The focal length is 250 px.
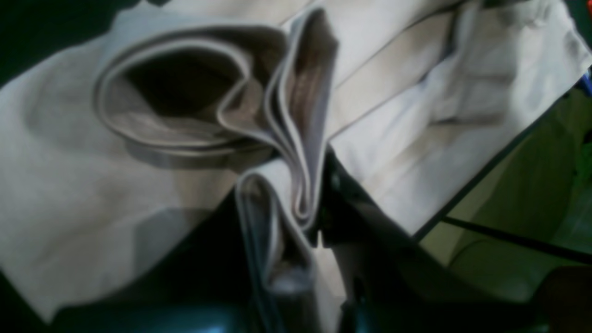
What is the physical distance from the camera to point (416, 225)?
17.3 cm

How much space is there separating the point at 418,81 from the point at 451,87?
25 mm

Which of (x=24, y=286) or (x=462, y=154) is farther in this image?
(x=462, y=154)

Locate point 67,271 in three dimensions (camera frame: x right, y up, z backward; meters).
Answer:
(-0.104, -0.046, -0.110)

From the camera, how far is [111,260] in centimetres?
11.2

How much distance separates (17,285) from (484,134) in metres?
0.281

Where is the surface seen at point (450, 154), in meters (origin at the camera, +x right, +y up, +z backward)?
(0.107, 0.010, -0.179)

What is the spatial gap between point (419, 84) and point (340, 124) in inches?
2.46

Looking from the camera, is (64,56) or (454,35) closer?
(64,56)

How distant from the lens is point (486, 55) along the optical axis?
16.9 cm

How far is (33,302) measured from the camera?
10.6cm

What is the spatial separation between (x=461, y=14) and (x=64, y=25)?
0.706 feet

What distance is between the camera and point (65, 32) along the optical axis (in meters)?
0.100

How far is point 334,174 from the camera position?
9.3cm

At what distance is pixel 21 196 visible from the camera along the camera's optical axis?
0.099 m

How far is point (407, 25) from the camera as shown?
0.500 feet

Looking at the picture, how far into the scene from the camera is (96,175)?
0.346 feet

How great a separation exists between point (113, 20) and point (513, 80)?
249mm

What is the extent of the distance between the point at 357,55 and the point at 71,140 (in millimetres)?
143

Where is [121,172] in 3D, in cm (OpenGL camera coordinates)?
(-7.8, -0.2, -10.9)
